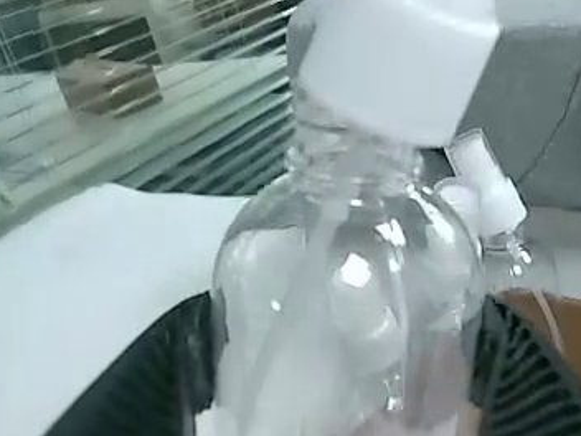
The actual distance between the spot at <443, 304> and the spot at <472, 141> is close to 18.0 centimeters.
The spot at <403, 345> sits 12.1 centimeters from the camera.
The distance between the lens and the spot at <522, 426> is 9.6 centimeters.
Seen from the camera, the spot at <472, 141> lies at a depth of 28.7 centimeters.
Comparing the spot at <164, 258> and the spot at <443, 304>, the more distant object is the spot at <164, 258>.
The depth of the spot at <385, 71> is 9.8 centimeters.
